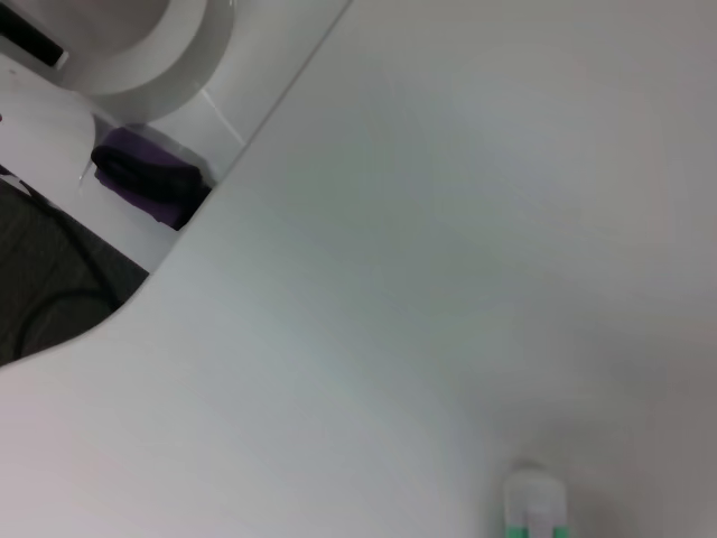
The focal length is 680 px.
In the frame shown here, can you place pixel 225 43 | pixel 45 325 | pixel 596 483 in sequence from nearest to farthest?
pixel 596 483
pixel 225 43
pixel 45 325

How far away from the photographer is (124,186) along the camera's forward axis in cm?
63.3

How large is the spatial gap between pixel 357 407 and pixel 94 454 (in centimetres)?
7.4

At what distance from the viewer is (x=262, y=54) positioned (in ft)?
2.13

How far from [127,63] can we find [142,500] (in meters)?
0.48

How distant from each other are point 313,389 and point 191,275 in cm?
4.6

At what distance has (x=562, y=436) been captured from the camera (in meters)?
0.19

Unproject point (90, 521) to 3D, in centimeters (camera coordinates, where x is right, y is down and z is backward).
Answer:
(-7.6, 6.9, -18.8)

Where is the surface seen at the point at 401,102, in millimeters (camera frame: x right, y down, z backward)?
(10, -47, -189)

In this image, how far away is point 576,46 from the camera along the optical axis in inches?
7.41

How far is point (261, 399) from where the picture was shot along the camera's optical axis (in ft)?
0.62

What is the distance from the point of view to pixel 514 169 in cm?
18.8

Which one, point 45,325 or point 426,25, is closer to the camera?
point 426,25

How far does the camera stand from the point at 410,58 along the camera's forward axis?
0.19 meters

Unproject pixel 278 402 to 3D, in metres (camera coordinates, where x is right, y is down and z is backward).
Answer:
(-0.024, 0.037, -0.188)

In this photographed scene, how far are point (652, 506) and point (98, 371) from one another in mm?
156

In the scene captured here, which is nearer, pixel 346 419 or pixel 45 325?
pixel 346 419

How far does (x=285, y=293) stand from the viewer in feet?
0.62

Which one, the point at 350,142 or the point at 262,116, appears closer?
the point at 350,142

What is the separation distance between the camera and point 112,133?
65.0cm

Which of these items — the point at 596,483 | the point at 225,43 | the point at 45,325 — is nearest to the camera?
the point at 596,483

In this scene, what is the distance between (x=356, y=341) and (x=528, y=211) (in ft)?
0.20

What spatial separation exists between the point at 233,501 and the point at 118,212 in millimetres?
537
